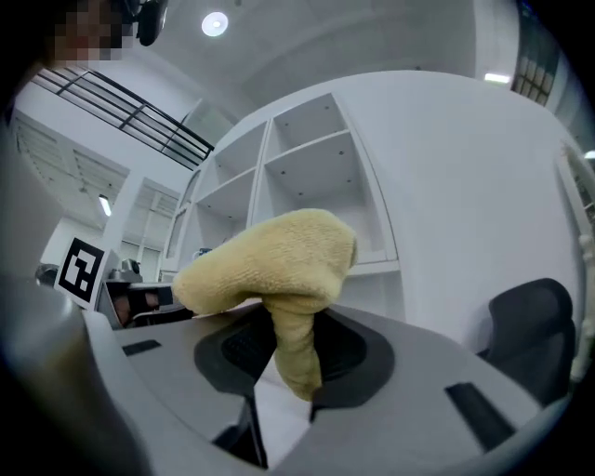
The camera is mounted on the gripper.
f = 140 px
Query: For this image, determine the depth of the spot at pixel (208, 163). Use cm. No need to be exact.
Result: 64
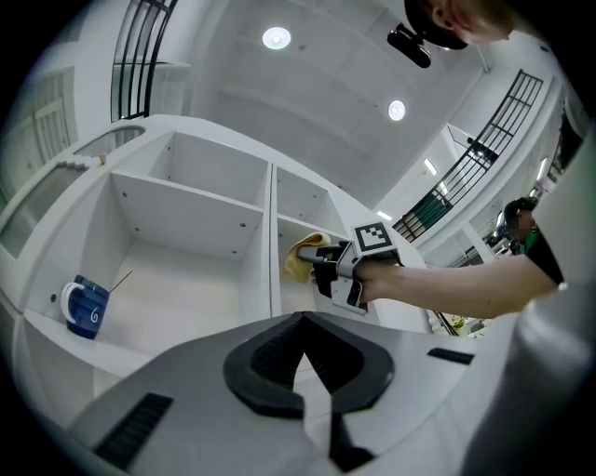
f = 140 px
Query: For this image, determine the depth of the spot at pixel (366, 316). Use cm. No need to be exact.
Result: 33
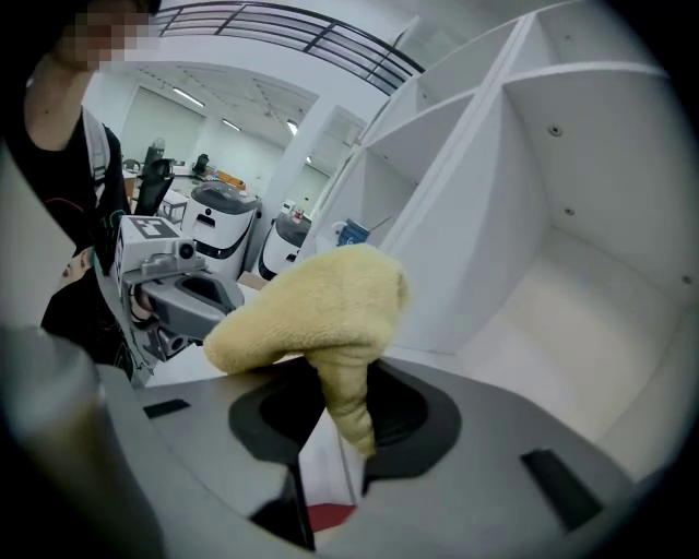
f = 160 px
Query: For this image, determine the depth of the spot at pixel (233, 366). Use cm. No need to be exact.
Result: 6
